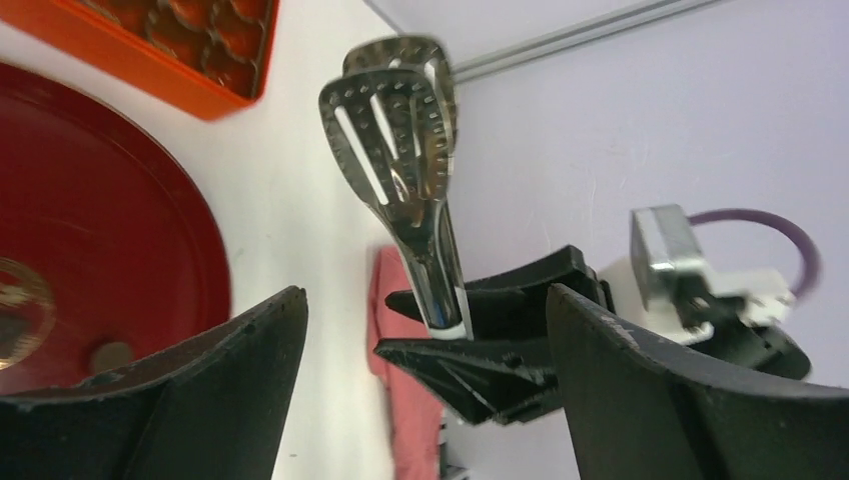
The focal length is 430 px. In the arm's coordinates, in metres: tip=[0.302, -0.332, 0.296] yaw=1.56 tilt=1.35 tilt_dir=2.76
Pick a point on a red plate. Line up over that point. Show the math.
Red plate: pixel (116, 274)
Spot straight below the gripper: (76, 327)
Error right in the image: about 0.019 m
Error up in the image: about 0.039 m
Image right, in the arm's axes = (cos(yaw), sin(yaw)) = (cos(1.56), sin(1.56)) = (0.011, 1.000)
Image up, in the arm's axes = (-sin(yaw), cos(yaw)) = (-1.000, 0.011)
Move = error right * image right + error up * image up = 0.019 * (0.011, 1.000) + 0.039 * (-1.000, 0.011) = (-0.039, 0.019) m
Goal = tip + move = (0.302, -0.332) + (-0.039, 0.019) = (0.263, -0.313) m
Length of the move = sqrt((-0.039)^2 + 0.019^2) = 0.043 m
Lined up already (within 0.02 m)? 0.043 >= 0.02, so no
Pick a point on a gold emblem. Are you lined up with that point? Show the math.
Gold emblem: pixel (27, 309)
Spot straight below the gripper: (76, 327)
Error right in the image: about -0.026 m
Error up in the image: about 0.010 m
Image right, in the arm's axes = (cos(yaw), sin(yaw)) = (cos(1.56), sin(1.56)) = (0.011, 1.000)
Image up, in the arm's axes = (-sin(yaw), cos(yaw)) = (-1.000, 0.011)
Move = error right * image right + error up * image up = -0.026 * (0.011, 1.000) + 0.010 * (-1.000, 0.011) = (-0.010, -0.026) m
Goal = tip + move = (0.302, -0.332) + (-0.010, -0.026) = (0.292, -0.358) m
Length of the move = sqrt((-0.010)^2 + (-0.026)^2) = 0.028 m
Lined up (within 0.02 m)? 0.028 >= 0.02, so no
